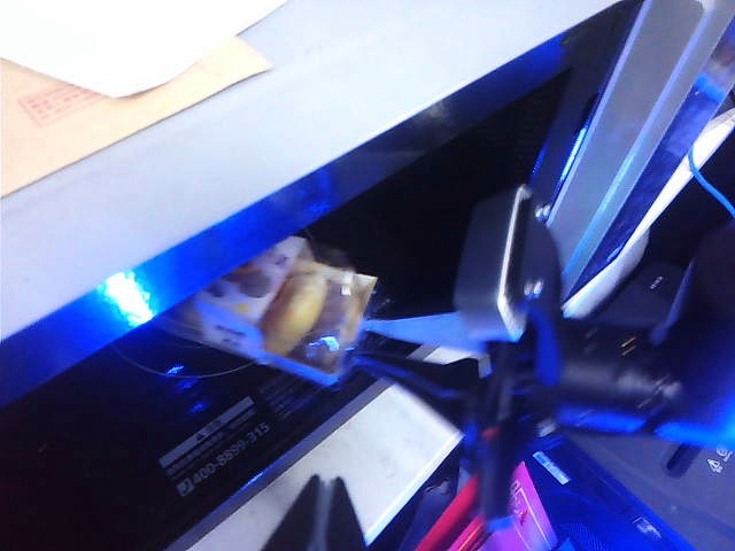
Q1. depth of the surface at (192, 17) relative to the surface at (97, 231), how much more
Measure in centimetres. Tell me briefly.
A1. It's 4.9 cm deeper.

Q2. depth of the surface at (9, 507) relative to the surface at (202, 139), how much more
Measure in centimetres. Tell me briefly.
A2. It's 13.9 cm deeper.

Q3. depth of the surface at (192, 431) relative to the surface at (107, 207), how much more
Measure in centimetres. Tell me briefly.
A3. It's 18.8 cm deeper.

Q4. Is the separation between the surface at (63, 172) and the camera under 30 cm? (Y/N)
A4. Y

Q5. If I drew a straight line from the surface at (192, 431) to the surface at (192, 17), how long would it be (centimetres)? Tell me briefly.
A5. Around 23.6 cm.

